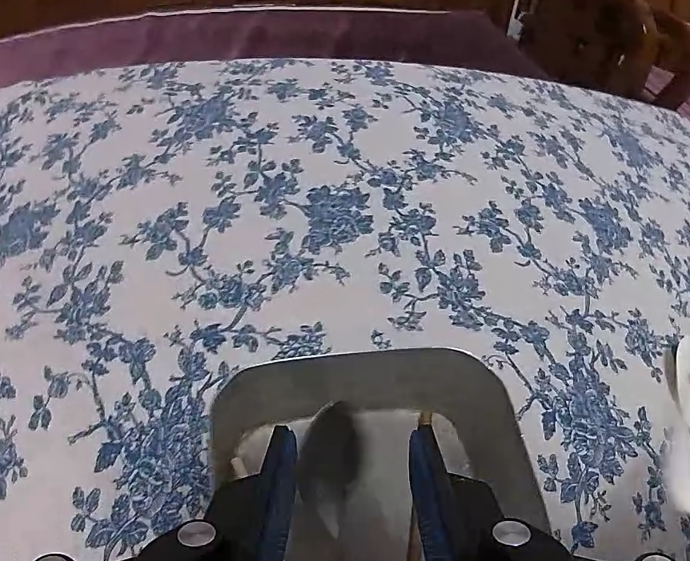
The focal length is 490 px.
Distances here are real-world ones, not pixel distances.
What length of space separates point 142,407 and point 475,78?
0.502m

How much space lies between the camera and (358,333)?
27.4 cm

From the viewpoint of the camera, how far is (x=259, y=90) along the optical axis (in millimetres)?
454

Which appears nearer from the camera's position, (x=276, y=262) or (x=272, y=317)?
(x=272, y=317)

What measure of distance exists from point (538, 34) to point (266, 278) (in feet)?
3.030

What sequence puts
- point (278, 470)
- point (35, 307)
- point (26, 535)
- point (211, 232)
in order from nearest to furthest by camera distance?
1. point (278, 470)
2. point (26, 535)
3. point (35, 307)
4. point (211, 232)

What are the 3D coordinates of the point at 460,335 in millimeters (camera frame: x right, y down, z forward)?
(67, 32, 279)

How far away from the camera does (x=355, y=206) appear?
1.136 feet

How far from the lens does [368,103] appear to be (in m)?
0.455

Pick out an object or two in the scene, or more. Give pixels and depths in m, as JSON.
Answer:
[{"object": "dark spoon", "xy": [332, 454], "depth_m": 0.215}, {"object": "metal tray", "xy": [356, 370], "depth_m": 0.210}]

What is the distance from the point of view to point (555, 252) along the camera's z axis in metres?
0.342

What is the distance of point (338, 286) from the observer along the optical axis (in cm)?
29.5

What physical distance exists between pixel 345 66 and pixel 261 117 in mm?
147

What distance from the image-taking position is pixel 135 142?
0.380 m

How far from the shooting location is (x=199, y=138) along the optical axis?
0.389 meters

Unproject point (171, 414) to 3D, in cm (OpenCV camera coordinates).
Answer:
(-8.7, 6.6, 22.9)

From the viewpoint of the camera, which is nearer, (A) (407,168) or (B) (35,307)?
(B) (35,307)

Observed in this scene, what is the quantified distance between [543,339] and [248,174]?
239mm
